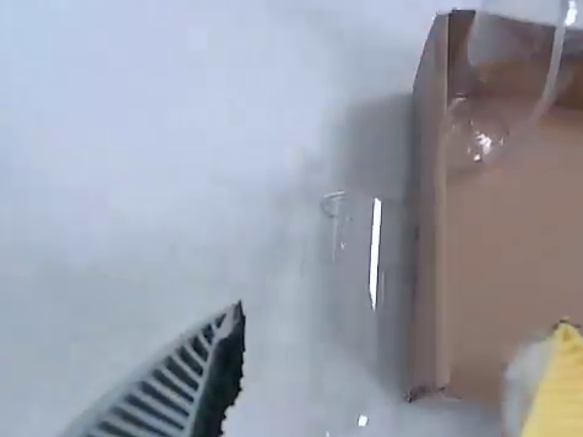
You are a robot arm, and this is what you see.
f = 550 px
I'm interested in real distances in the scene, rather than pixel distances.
(1) distance from the spot at pixel 344,74 to the spot at pixel 168,219?
Solution: 0.106 metres.
(2) Would the spot at pixel 16,299 be more than 0.53 metres from the camera in this shot? Answer yes or no.
Solution: No.
(3) What's the depth to the spot at pixel 168,219?
Solution: 0.233 metres.
